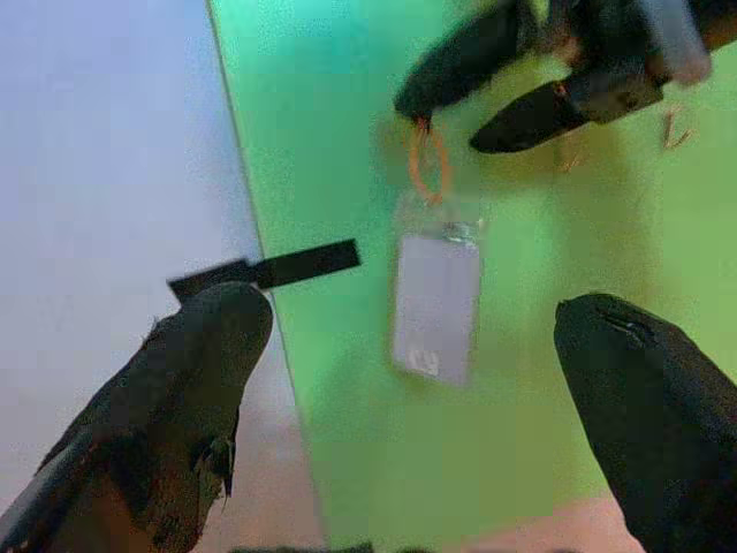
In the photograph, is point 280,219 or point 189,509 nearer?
point 189,509

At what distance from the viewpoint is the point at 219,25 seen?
21.9cm

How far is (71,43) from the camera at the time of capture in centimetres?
20.7

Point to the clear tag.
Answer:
[434,302]

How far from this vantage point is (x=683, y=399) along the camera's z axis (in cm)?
6.4

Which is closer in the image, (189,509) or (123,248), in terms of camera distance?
(189,509)

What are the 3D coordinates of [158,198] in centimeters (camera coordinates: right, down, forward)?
(-10.9, -3.9, 23.7)

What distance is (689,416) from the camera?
0.06m

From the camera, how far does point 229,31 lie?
0.725ft

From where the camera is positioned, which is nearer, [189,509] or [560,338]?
[189,509]

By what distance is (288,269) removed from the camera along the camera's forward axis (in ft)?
0.86

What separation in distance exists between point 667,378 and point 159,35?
0.787ft

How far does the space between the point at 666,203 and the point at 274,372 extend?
27.9 centimetres

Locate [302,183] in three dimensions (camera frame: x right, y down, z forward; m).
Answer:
(-0.037, -0.049, 0.250)

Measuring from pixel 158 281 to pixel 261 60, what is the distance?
126 millimetres

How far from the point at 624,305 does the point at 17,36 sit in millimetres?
255

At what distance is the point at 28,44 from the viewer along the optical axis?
8.00 inches

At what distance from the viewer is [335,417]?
0.30 metres
